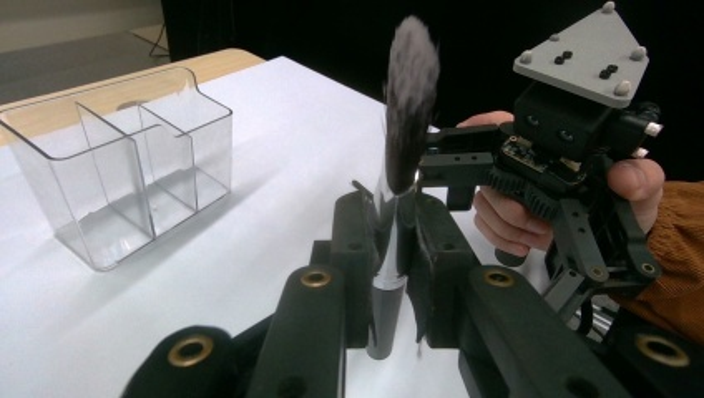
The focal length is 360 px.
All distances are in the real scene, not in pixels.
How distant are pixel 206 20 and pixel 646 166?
1326 millimetres

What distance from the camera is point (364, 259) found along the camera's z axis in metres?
0.074

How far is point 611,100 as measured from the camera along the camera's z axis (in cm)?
15.0

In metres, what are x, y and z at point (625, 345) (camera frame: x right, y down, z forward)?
(0.041, 0.022, 0.054)

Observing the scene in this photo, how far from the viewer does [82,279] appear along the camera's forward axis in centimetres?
24.6

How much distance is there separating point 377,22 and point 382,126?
52.9 cm

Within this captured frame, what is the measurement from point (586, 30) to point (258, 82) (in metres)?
0.419

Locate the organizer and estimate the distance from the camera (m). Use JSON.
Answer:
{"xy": [125, 166], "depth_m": 0.223}

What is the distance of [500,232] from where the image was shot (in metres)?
0.241

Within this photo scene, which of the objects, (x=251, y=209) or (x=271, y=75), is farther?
(x=271, y=75)

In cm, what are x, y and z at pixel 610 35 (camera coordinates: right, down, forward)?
(12.9, -8.2, 17.9)

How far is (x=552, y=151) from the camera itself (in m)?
0.194

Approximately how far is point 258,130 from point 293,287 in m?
0.383

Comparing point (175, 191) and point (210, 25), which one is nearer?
point (175, 191)

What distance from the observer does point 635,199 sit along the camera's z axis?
18.5 centimetres

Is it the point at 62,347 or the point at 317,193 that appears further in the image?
the point at 317,193

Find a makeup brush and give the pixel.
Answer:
(409, 92)

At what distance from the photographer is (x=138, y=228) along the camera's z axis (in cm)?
26.0

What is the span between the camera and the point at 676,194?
0.809ft
